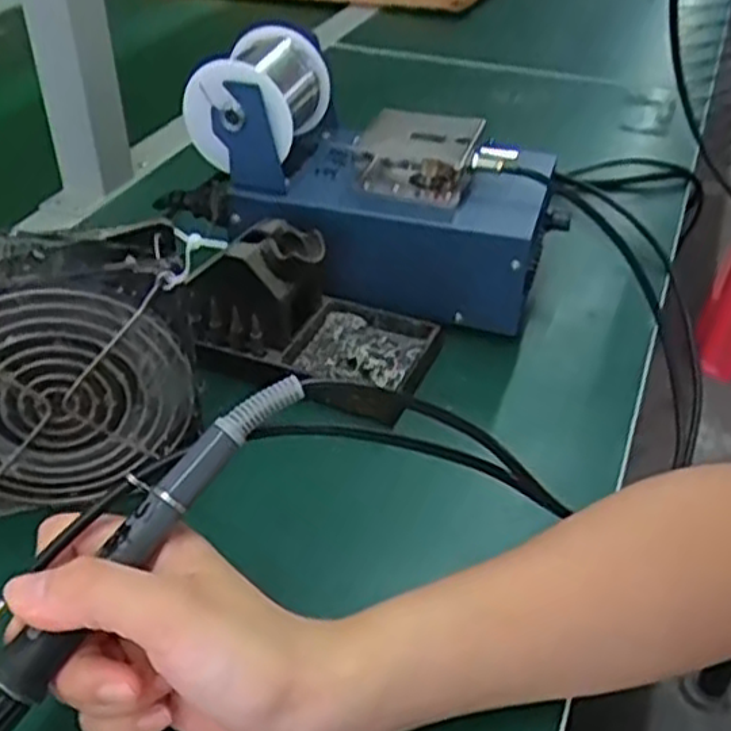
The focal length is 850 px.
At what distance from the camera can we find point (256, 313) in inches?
17.66

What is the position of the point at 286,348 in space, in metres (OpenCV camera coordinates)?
(-0.043, -0.009, 0.461)

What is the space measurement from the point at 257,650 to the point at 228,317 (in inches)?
9.09

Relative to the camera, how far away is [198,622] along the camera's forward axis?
0.829ft

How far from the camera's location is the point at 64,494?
383 millimetres

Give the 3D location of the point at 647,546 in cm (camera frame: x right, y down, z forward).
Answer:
(10.3, 6.6, 31.4)

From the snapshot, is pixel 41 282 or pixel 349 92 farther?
pixel 349 92

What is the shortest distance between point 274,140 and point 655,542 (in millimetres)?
298

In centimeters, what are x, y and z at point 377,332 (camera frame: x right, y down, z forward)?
(0.7, -1.9, 49.6)

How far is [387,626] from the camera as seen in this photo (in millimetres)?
284

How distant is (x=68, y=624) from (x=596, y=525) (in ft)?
0.618

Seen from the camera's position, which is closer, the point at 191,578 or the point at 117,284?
the point at 191,578

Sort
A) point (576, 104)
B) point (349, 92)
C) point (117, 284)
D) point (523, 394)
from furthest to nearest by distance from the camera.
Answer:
point (349, 92) > point (576, 104) > point (523, 394) > point (117, 284)

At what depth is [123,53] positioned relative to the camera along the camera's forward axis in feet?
4.137

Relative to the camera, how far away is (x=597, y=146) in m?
0.842

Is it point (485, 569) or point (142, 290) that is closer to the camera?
point (485, 569)

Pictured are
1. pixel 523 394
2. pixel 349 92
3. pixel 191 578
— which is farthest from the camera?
pixel 349 92

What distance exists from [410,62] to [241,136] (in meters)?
0.488

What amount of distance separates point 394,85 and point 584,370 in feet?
1.820

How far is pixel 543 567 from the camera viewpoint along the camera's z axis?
30.5 centimetres

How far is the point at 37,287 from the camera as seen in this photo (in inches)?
12.69

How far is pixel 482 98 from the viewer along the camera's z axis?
88.9 centimetres

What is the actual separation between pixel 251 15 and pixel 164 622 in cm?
108.6
